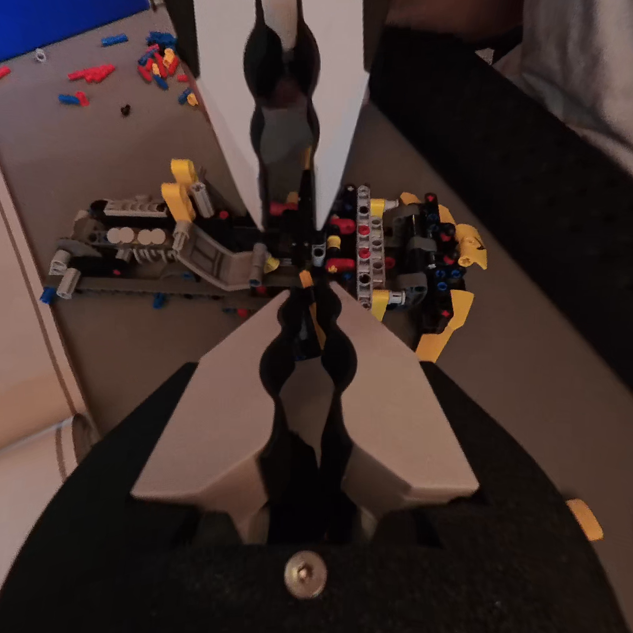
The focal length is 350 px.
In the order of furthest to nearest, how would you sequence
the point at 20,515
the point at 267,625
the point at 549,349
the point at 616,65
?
the point at 616,65 → the point at 549,349 → the point at 20,515 → the point at 267,625

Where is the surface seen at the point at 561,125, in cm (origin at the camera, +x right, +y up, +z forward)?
(17.1, 13.2, 25.2)

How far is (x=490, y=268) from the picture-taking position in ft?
0.706

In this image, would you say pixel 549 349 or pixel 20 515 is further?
pixel 549 349

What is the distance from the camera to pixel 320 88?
5.77 inches

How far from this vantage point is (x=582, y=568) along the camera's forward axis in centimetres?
5.3

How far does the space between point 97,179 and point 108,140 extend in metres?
0.043

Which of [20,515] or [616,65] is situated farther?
[616,65]

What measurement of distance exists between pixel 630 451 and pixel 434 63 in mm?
299

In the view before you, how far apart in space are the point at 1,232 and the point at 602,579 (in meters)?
0.314

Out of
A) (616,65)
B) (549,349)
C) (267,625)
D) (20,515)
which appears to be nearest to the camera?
(267,625)

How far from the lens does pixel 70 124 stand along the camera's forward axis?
0.283 m

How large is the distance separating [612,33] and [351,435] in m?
0.295

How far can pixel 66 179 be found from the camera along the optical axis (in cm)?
25.2

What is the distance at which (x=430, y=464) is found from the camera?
0.068 meters

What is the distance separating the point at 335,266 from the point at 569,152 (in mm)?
186

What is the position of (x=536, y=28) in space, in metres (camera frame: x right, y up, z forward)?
(0.162, 0.211, 0.270)

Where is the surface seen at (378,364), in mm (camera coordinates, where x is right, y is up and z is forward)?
(17, -13, 95)

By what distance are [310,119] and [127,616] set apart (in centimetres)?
16.7

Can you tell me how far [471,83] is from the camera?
27.7 centimetres

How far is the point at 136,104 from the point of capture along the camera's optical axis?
297mm

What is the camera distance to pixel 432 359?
0.178 meters
